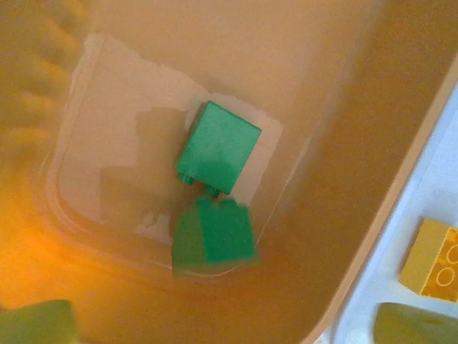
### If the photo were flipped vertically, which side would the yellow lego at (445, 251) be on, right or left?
right

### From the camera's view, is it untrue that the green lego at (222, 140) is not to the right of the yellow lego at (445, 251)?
no

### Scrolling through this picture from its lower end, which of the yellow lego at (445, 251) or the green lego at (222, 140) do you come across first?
the yellow lego

